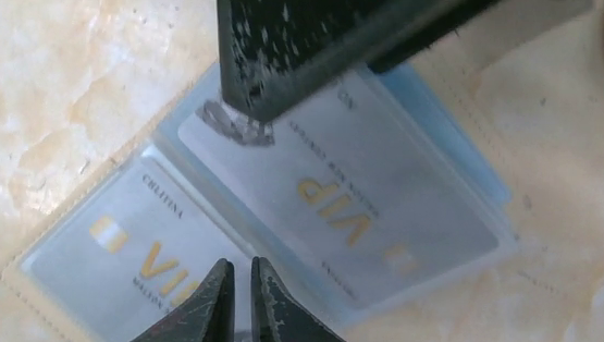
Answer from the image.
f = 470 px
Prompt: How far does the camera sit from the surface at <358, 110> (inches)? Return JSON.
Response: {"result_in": 5.7}

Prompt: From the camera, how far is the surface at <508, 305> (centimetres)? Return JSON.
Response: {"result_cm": 17.8}

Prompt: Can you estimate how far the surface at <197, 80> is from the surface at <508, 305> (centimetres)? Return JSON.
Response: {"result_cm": 13.8}

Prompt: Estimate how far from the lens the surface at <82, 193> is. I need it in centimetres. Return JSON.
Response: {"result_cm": 15.3}

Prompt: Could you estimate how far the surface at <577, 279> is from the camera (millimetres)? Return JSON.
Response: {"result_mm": 181}

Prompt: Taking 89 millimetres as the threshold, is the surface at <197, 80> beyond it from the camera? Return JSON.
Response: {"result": true}

